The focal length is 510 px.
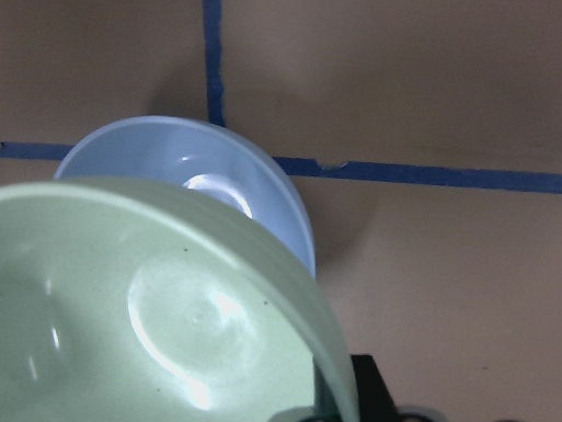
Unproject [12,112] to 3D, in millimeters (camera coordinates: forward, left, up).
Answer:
(307, 158, 58)

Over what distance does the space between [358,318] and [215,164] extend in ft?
0.387

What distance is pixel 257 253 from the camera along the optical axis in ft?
0.444

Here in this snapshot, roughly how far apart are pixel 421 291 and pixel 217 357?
5.02 inches

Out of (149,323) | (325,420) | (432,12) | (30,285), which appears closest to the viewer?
(325,420)

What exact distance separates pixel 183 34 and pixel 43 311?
0.155m

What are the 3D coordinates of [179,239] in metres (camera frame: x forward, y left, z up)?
(0.173, 0.034, -0.009)

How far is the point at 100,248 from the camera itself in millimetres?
174

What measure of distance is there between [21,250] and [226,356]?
80mm

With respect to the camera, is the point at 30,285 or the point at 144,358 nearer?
the point at 30,285

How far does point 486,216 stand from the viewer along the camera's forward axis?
0.252 m

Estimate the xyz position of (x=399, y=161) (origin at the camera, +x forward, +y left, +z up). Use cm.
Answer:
(25.5, -6.0, 2.5)

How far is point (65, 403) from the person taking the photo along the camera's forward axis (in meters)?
0.182

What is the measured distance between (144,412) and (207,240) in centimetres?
9.8

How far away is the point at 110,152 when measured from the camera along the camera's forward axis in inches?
9.76

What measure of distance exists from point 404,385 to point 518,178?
0.449 feet

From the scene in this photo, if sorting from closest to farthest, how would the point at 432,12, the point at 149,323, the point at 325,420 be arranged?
the point at 325,420, the point at 149,323, the point at 432,12

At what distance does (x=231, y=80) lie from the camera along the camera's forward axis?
26.5cm

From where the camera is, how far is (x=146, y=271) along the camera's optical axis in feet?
0.610

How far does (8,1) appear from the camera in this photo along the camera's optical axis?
0.285 m

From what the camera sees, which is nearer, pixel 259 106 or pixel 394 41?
pixel 394 41

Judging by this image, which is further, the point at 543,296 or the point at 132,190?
the point at 543,296

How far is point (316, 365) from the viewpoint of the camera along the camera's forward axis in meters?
0.135
